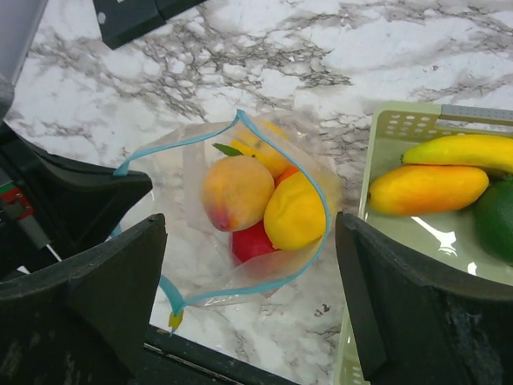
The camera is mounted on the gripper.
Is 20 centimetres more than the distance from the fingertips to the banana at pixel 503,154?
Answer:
no
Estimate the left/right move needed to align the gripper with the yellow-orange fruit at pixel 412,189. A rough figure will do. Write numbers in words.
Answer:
right by sixteen centimetres
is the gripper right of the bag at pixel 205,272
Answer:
yes
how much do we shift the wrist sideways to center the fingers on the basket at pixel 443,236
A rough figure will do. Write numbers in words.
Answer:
right by twenty-one centimetres
